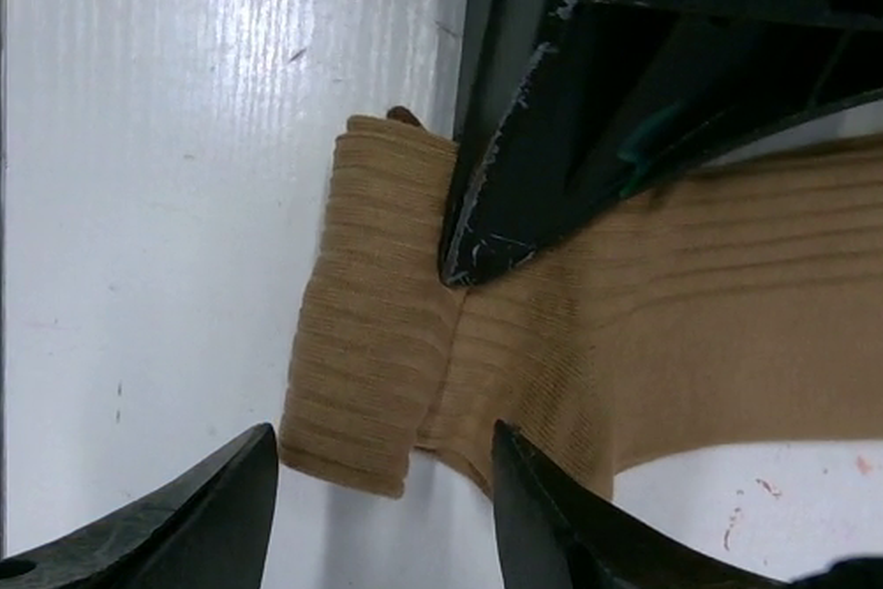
(1) find the forward offset of the tan-brown ribbed sock @ (769, 298) from the fingertips along the gripper's axis
Report lengths in cm.
Solution: 4.9 centimeters
(2) How far must the arm move sideways so the gripper is aligned with the tan-brown ribbed sock @ (769, 298)? Report lengths in cm.
Solution: right: 10.2 centimeters
